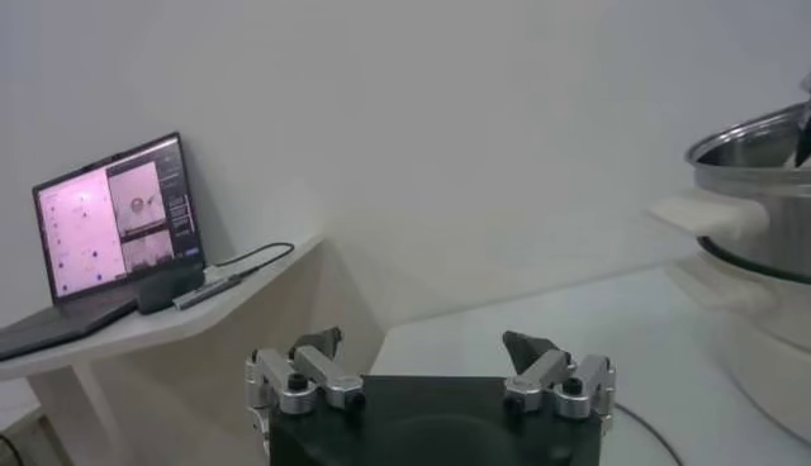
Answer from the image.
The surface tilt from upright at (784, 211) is 1 degree.
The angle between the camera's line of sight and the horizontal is 12 degrees.
